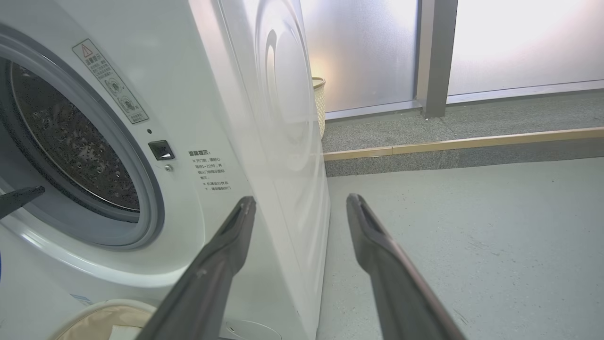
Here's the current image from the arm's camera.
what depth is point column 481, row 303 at Approximately 49.0 cm.
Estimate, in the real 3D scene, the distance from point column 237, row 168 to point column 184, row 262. About 23.9 cm apart.
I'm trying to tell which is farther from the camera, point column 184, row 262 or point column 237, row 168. Farther: point column 184, row 262
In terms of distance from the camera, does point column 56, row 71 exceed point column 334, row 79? Nope
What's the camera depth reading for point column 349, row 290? The camera is 57.1 cm from point column 349, row 290.
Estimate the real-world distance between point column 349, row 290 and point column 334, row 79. About 92.3 cm, straight-line.
